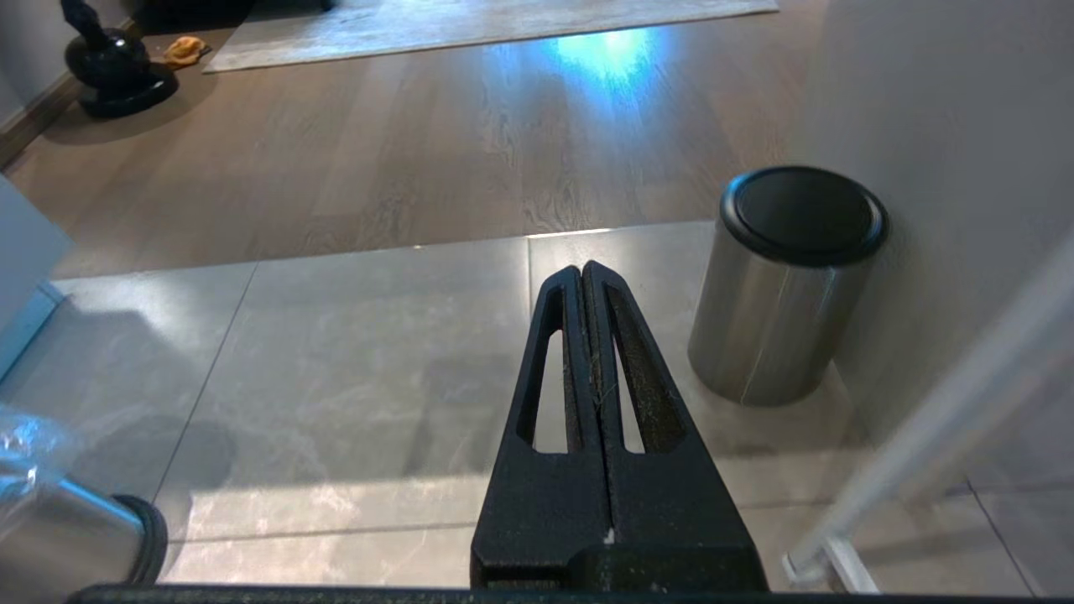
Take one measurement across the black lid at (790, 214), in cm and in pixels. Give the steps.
Real span ≈ 19.7 cm
Endpoints: (721, 208), (887, 223)
Apparent span = √((887 - 721)² + (223 - 208)²) = 167 px
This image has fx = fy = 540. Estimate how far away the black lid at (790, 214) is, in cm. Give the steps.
Depth = focal length × real span / apparent span = 540 × 19.7 / 167 = 63.7 cm
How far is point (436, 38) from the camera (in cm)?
181.1
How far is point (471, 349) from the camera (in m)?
0.95
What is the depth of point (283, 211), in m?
1.25
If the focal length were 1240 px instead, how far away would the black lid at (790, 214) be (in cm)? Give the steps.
Depth = focal length × real span / apparent span = 1240 × 19.7 / 167 = 146.3 cm
